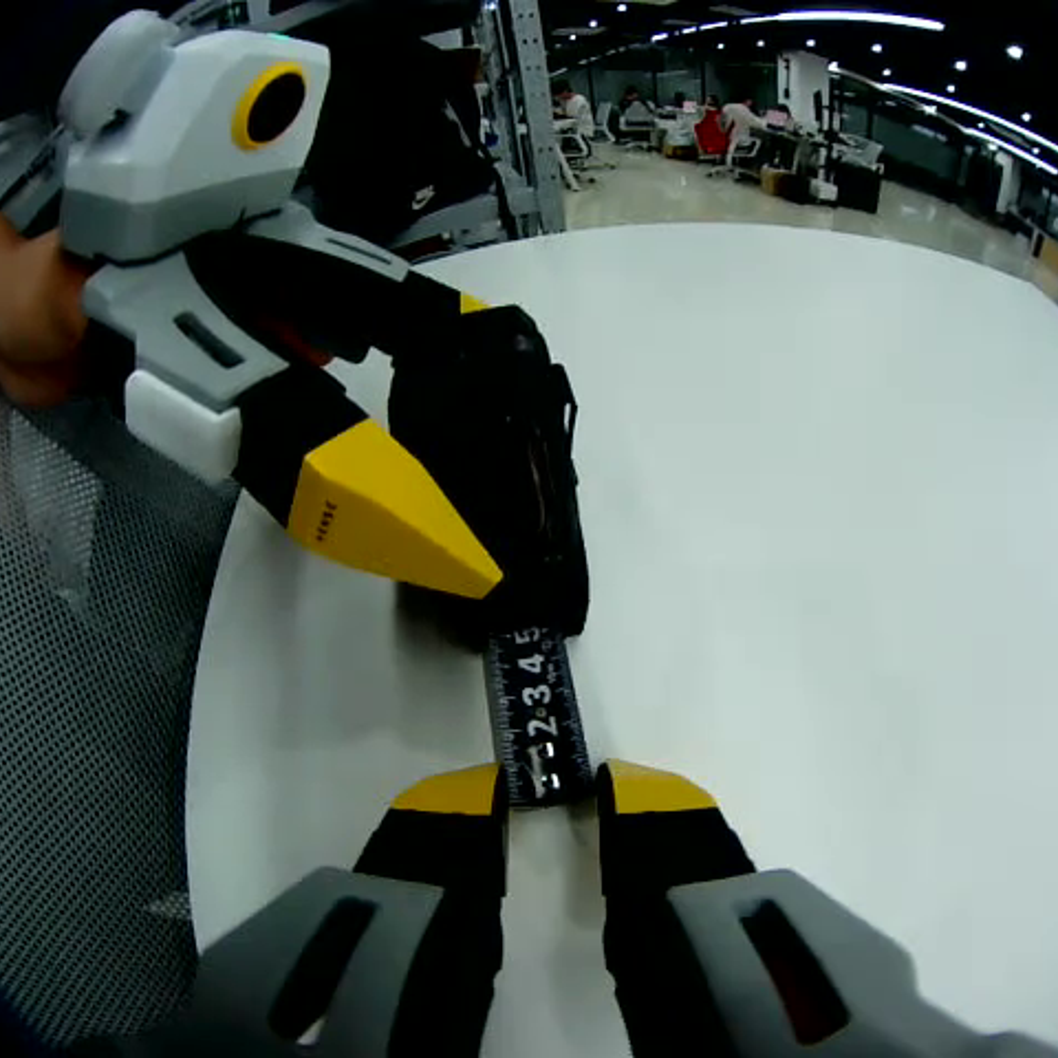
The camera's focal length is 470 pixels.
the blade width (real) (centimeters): 2.4
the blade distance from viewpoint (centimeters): 12.7
